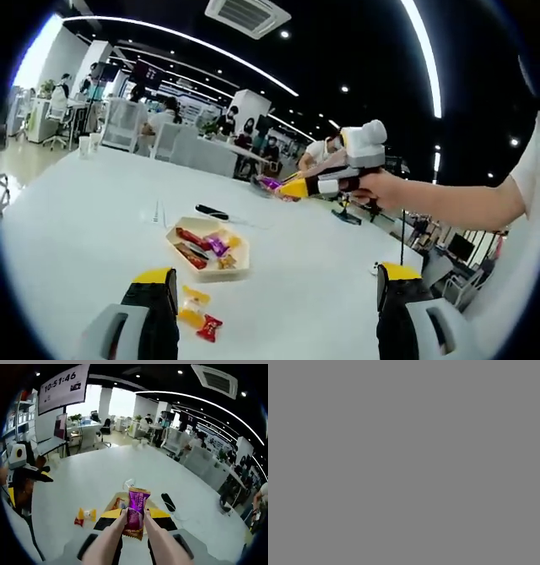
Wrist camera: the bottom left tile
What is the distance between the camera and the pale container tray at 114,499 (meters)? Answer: 0.349 meters
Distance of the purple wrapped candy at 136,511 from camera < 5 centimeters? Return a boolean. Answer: false
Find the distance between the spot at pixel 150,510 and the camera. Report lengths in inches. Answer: 3.9 inches
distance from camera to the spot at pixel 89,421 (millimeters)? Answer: 1917 millimeters
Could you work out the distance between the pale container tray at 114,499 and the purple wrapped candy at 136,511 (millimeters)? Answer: 263 millimeters
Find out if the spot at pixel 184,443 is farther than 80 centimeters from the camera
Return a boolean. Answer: true
